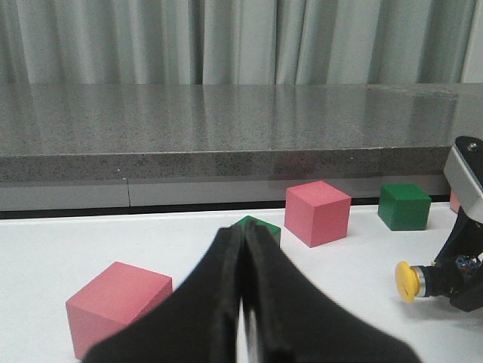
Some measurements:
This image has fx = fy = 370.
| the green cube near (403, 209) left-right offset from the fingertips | 218 mm right |
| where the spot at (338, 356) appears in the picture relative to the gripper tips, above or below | below |
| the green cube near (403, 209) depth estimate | 493 mm |
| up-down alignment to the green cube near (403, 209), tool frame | 154 mm down |
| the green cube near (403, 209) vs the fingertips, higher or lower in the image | higher |
